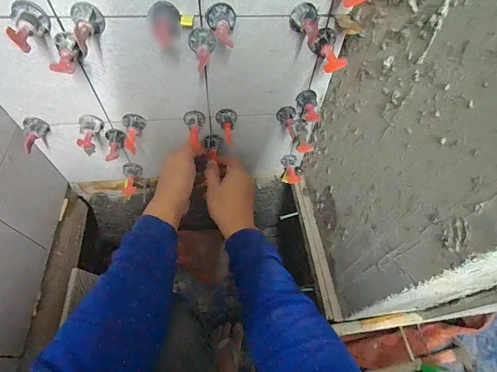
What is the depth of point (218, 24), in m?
0.28
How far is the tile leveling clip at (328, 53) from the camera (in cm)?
33.6
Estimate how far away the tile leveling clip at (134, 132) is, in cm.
40.8
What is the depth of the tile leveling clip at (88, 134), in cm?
40.0
